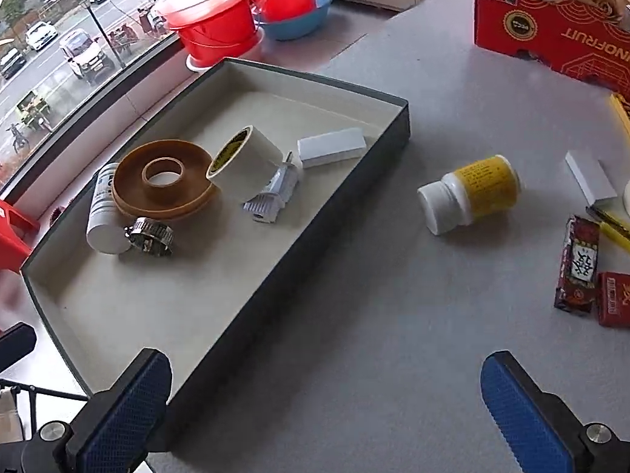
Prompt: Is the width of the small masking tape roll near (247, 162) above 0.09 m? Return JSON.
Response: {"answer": false}

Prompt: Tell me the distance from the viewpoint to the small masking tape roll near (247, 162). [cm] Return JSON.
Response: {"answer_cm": 23.2}

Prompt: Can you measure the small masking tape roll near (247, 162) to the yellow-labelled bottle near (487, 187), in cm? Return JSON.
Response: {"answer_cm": 15.0}

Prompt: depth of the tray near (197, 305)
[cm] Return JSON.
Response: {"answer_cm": 23.6}

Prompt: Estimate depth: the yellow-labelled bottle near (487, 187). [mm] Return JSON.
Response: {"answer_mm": 208}

